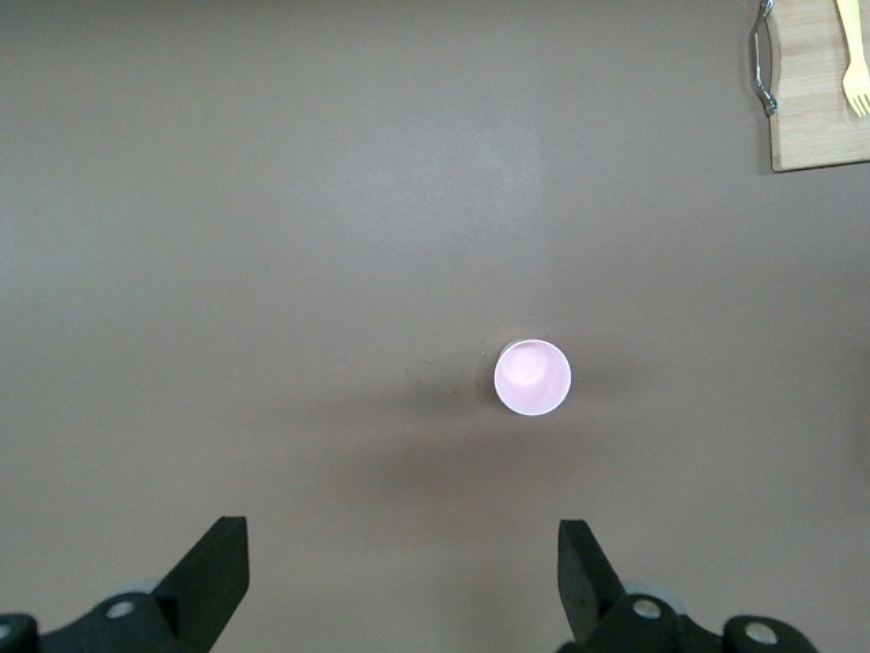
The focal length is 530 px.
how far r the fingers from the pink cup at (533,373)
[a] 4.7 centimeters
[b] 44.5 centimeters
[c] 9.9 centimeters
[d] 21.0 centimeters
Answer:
[b]
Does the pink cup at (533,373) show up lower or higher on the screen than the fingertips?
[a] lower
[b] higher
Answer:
[b]
